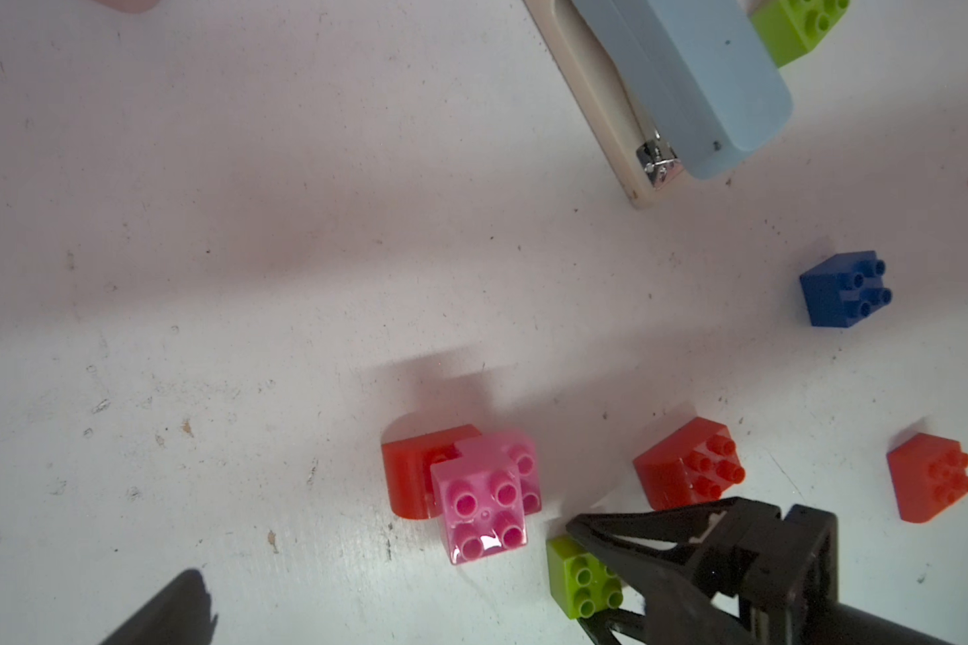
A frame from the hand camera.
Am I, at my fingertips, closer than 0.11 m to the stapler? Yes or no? no
